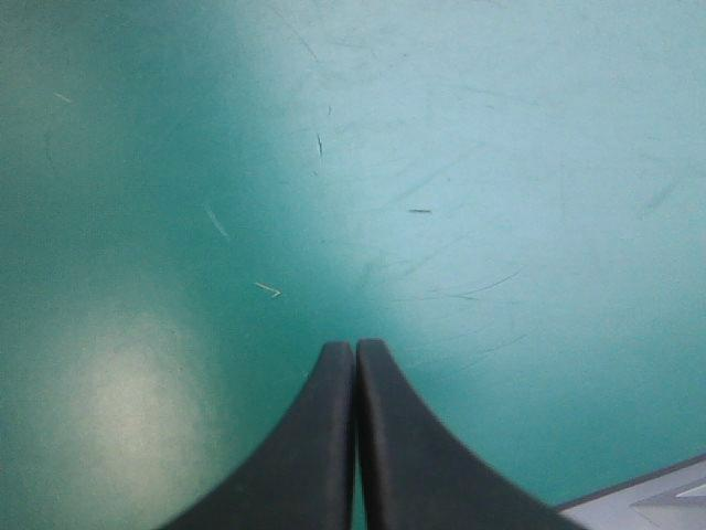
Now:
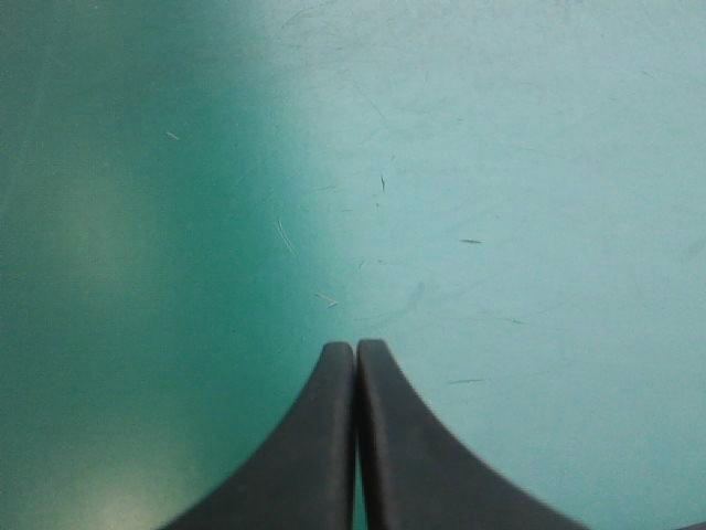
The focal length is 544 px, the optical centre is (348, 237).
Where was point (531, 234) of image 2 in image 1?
[485, 197]
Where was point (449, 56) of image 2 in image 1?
out of view
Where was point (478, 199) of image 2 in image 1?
[428, 159]
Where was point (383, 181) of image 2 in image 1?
[321, 143]
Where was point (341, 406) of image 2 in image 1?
on the gripper
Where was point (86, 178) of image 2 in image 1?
out of view
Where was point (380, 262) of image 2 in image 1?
[323, 242]
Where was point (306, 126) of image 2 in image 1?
[223, 75]
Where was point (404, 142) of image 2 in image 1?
[342, 91]
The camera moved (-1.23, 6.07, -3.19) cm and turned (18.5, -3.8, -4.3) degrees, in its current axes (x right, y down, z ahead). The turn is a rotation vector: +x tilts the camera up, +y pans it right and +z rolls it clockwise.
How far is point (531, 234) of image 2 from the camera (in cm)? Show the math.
In image 1: (485, 197)
Lens distortion: small
Corrected for the turn = (485, 197) rotated by (-18.5, 3.8, 4.3) degrees = (525, 389)
Parallax in y = 389 - 234 = 155 px
Pixels from centre = 389 - 237 = 152 px
Depth = (focal length × move down - pixels from centre × move ahead) / parallax = (544 × 6.07 - 152 × (-3.19)) / 155 = (3302.08 - (-484.88)) / 155 = 3786.96 / 155 = 24.4 cm
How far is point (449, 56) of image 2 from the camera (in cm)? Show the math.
In image 1: out of view, so can't triangulate
Estimated depth ≈ 28.2 cm
